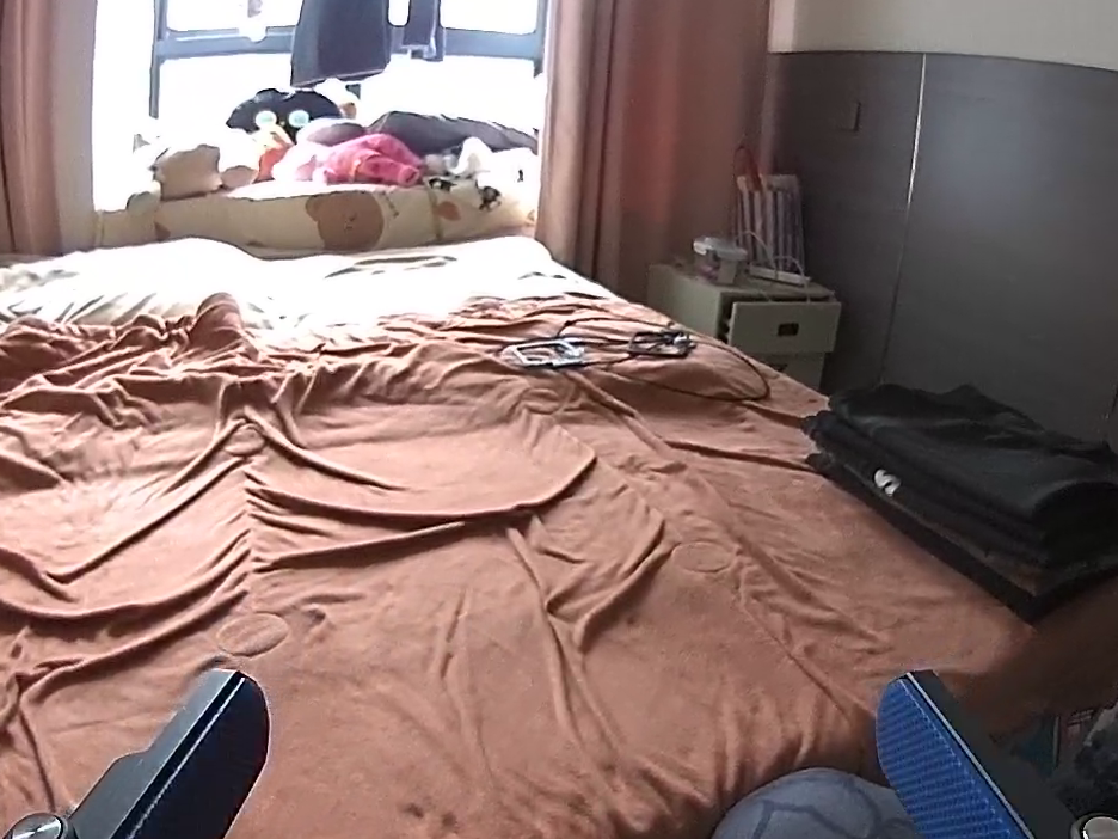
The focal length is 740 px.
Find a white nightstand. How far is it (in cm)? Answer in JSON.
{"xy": [788, 328], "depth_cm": 186.6}
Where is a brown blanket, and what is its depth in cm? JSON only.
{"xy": [682, 624], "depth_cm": 54.6}
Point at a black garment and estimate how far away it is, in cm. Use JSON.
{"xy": [344, 36], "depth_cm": 188.1}
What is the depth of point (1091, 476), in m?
0.608
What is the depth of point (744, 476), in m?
0.794
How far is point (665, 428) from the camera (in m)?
0.903
